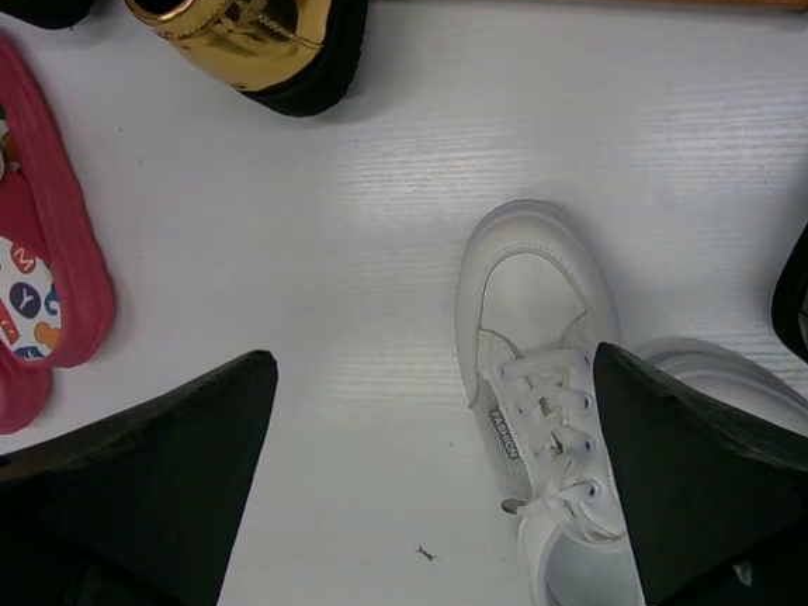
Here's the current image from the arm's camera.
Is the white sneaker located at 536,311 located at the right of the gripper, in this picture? Yes
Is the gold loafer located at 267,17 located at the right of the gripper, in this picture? No
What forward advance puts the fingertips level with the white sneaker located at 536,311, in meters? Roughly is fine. 0.08
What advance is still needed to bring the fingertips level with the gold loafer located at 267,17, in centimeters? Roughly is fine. 15
